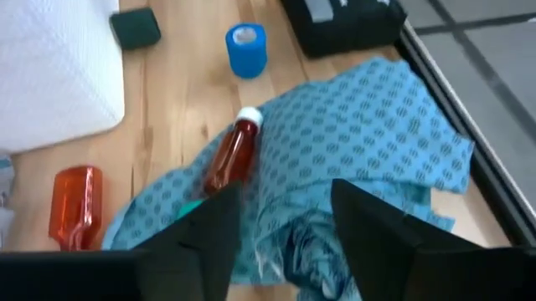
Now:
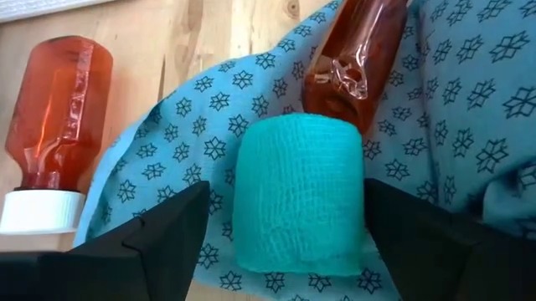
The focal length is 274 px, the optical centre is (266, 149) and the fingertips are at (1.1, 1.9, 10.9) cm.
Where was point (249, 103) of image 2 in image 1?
[181, 194]
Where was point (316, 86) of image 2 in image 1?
[209, 186]
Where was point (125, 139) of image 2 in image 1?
[118, 220]
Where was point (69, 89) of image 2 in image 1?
[82, 197]
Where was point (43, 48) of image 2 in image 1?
[63, 175]
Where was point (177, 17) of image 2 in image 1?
[137, 141]
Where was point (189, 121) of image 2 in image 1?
[152, 206]
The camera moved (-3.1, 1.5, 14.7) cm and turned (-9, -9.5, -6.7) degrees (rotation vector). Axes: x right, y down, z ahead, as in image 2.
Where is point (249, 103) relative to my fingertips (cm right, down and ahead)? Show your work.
Match in image 1: (181, 194)
Lens distortion: small
Without the rotation = (181, 194) rotated by (9, 9.5, 6.7) degrees = (227, 143)
Shift in y = 143 - 103 = 40 px
Pixels from centre = 143 - 149 = -6 px
Depth = (focal length * move down - pixels from centre * move ahead) / shift = (274 * 1.5 - (-6) * 14.7) / 40 = (411 - (-88.2)) / 40 = 499.2 / 40 = 12.5 cm
Right of the camera = (x - centre x) * depth / focal length = (249 - 266) * 12.5 / 274 = -0.8 cm
Down from the camera = (y - centre y) * depth / focal length = (103 - 149) * 12.5 / 274 = -2.1 cm
Offset = (right, down, depth) - fingertips = (-0.8, -2.1, 12.5) - (1.1, 1.9, 10.9) = (-1.9, -4.0, 1.6) cm
Is that point where the fingertips would close? no
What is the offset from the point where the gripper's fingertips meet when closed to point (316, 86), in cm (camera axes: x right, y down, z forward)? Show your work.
Match in image 1: (209, 186)
Lens distortion: small
Without the rotation = (209, 186) rotated by (9, 9.5, 6.7) degrees = (254, 138)
Shift in x = 254 - 316 = -62 px
Pixels from centre = 254 - 266 = -12 px
Depth = (focal length * move right - pixels from centre * move ahead) / shift = (274 * (-3.1) - (-12) * 14.7) / (-62) = (-849.4 - (-176.4)) / (-62) = -673 / (-62) = 10.9 cm
Right of the camera = (x - centre x) * depth / focal length = (316 - 266) * 10.9 / 274 = 2.0 cm
Down from the camera = (y - centre y) * depth / focal length = (86 - 149) * 10.9 / 274 = -2.5 cm
Offset = (right, down, depth) - fingertips = (2.0, -2.5, 10.9) - (1.1, 1.9, 10.9) = (0.9, -4.4, 0.0) cm
Is that point where the fingertips would close? no
